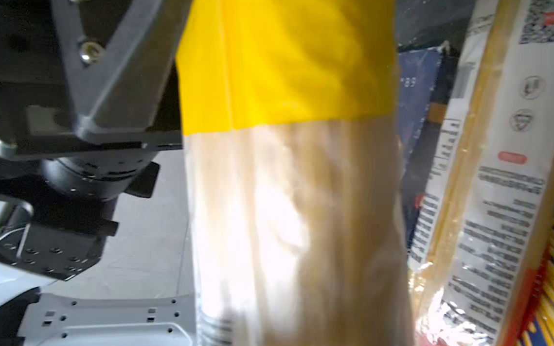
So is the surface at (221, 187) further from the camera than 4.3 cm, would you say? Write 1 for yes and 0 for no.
1

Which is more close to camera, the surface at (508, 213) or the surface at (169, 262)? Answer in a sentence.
The surface at (508, 213) is closer to the camera.

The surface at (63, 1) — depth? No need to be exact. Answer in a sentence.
It's about 13 cm away.

